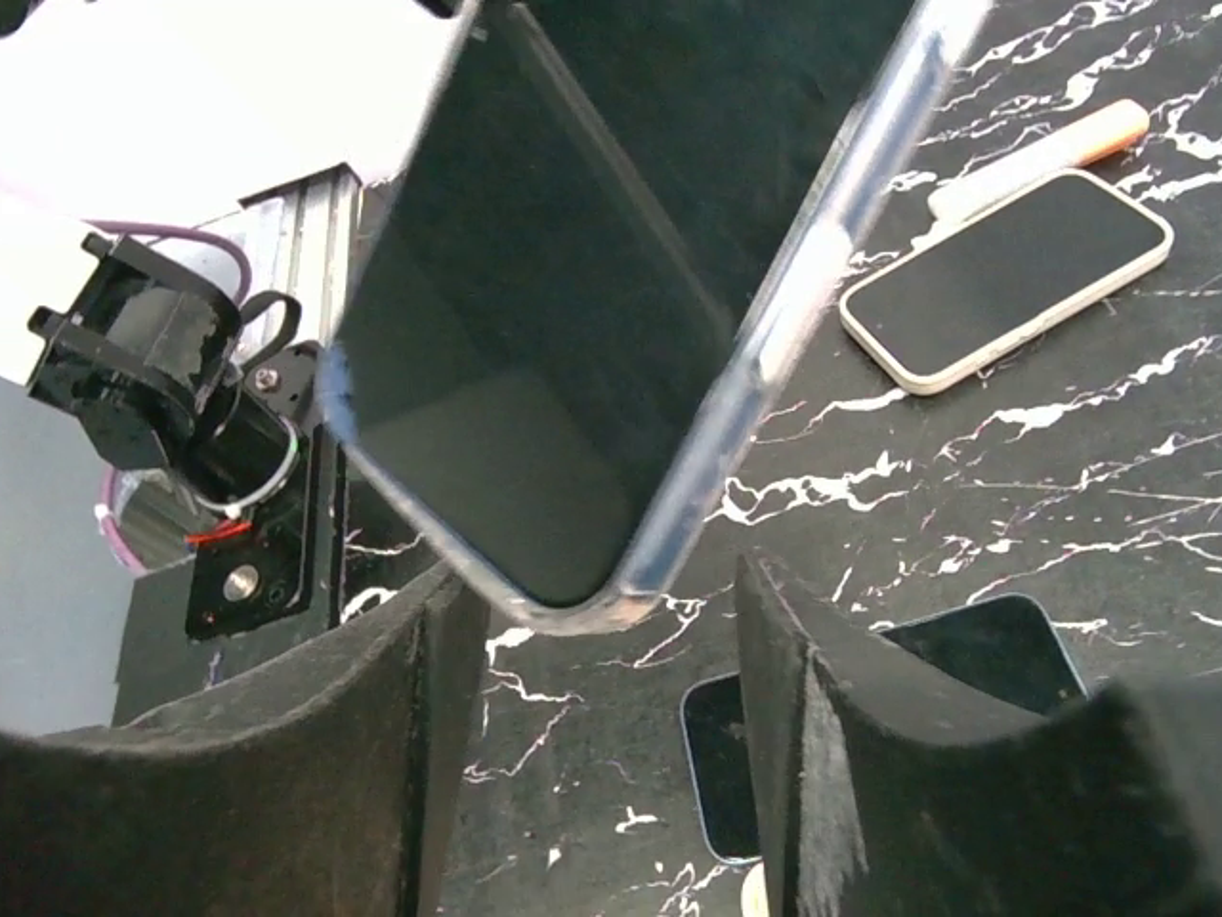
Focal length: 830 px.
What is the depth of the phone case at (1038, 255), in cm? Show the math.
Physical size ≈ 15.5 cm
Endpoints: (869, 355), (1133, 200)
Size in pixels = √((1133 − 869)² + (355 − 200)²) = 306 px
Depth = focal length × physical size ÷ size in pixels = 830 × 15.5 ÷ 306 = 42.0 cm
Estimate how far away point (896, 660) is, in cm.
9.1
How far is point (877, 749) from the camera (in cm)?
6.8
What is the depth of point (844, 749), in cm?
8.0
